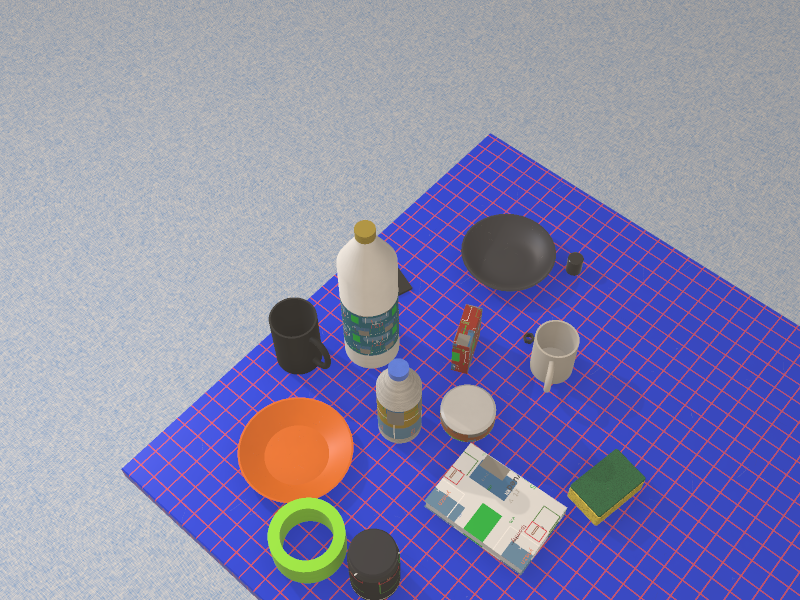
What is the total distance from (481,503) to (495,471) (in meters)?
0.06

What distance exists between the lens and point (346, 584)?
1.48 metres

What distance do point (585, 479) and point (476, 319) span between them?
0.29m

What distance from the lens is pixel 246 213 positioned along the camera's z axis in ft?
9.40

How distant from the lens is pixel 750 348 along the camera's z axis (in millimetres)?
1682

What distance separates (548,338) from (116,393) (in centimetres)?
131.0

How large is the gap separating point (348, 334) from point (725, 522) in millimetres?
622

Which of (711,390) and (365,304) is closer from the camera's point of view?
(365,304)

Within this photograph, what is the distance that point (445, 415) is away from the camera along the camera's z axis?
5.194ft

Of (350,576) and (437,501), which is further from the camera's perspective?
(437,501)

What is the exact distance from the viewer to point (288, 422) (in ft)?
5.29

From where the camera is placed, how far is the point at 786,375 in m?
1.66

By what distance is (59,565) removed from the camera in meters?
2.33

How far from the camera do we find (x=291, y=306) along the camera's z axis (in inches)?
64.04

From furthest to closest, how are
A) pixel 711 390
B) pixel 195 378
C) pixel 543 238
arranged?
pixel 195 378, pixel 543 238, pixel 711 390

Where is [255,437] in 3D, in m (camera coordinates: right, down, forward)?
(-0.219, 0.209, 1.590)

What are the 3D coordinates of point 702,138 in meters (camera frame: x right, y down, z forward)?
(0.866, -0.463, 2.998)
